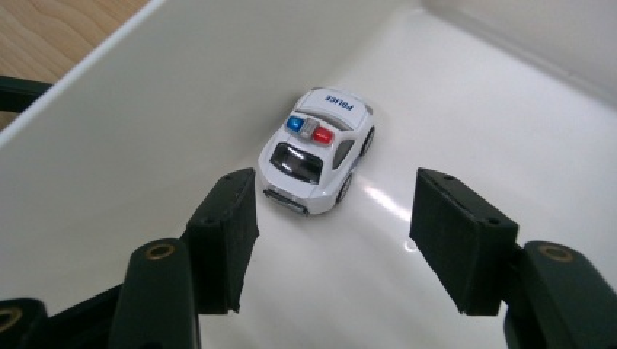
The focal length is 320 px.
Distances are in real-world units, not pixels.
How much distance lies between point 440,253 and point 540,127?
11.7 centimetres

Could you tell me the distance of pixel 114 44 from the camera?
8.8cm

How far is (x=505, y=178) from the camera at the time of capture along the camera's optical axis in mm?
152

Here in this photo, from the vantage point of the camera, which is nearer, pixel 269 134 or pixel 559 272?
pixel 559 272

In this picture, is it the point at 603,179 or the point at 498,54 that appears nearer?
the point at 603,179

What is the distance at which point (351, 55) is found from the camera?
0.582 feet

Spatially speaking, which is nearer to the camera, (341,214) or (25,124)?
(25,124)

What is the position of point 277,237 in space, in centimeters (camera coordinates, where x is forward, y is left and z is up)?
(15.7, 1.5, -3.2)

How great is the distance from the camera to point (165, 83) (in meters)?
0.107

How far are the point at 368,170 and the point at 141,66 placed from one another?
109 millimetres

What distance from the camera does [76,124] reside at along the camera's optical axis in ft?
0.304

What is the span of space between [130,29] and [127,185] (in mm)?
58

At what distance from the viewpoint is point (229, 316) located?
14.9 cm

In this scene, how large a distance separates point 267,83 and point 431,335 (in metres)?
0.133

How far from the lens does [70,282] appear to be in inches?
4.97

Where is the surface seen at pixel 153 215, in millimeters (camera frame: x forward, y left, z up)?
(142, 69, -19)

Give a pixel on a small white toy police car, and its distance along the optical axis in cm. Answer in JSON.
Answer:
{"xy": [316, 153], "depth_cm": 13.1}

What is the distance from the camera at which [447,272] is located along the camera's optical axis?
8.1 cm
